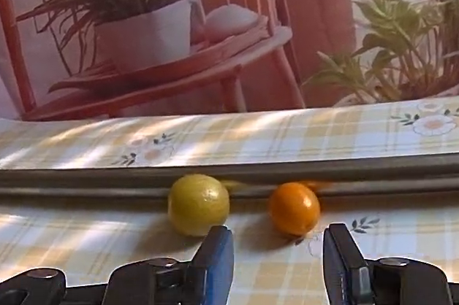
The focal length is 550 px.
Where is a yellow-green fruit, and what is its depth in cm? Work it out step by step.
Pixel: (197, 200)
Endpoints: (167, 205), (229, 205)
Size in pixels = 229 − 167 = 62 px
Physical size ≈ 4.6 cm
Depth = focal length × physical size / size in pixels = 550 × 4.6 / 62 = 40.8 cm
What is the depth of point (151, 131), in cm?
58.2
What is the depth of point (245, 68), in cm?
85.4
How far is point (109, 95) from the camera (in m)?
0.795
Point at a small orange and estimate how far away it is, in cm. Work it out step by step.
Pixel: (294, 210)
Endpoints: (294, 182), (294, 236)
Size in pixels = 236 − 182 = 54 px
Physical size ≈ 3.8 cm
Depth = focal length × physical size / size in pixels = 550 × 3.8 / 54 = 38.7 cm
